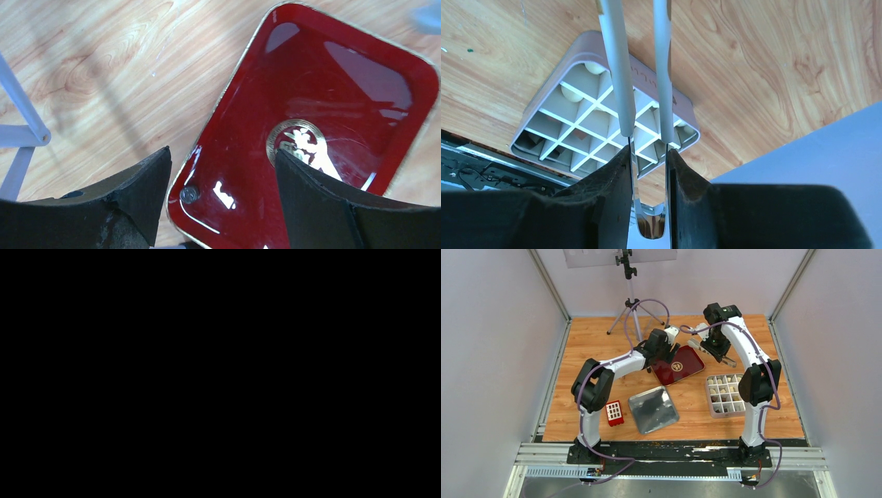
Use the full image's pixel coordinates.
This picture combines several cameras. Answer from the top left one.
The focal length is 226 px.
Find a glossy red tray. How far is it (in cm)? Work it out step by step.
Location: (333, 93)
Edge pixels: (218, 100), (386, 191)
Size in pixels = sqrt((386 - 218)^2 + (191 - 100)^2) = 191 px
Physical size: about 17.5 cm
Distance from the camera = focal length * physical size / size in pixels = 226 * 17.5 / 191 = 20.7 cm
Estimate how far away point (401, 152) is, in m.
0.20
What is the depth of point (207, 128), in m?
0.23
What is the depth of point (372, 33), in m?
0.20
